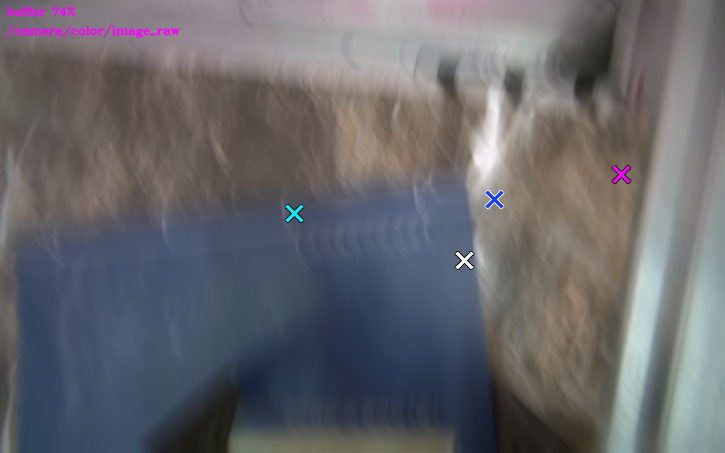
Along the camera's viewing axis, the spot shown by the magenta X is 0.09 m out.
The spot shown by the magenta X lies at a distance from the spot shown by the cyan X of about 0.12 m.
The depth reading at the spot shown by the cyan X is 0.10 m.
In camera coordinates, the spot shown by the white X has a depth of 0.09 m.
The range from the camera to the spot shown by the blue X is 0.10 m.
